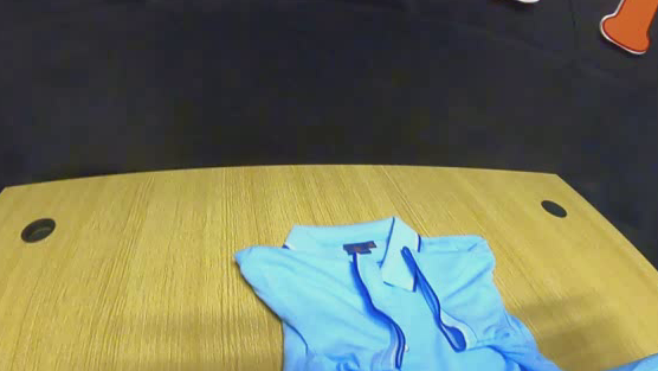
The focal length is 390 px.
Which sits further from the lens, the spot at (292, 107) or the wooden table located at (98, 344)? Comparing the wooden table located at (98, 344) with the spot at (292, 107), the object at greater depth is the spot at (292, 107).
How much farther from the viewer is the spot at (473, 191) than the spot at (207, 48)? Relative to the spot at (207, 48), the spot at (473, 191) is further back by 17.9 cm.
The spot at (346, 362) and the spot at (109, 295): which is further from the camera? Comparing the spot at (109, 295) and the spot at (346, 362), the more distant object is the spot at (109, 295).
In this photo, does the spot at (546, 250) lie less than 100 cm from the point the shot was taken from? Yes
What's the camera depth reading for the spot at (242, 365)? From the look of it, the spot at (242, 365) is 28.8 cm from the camera.
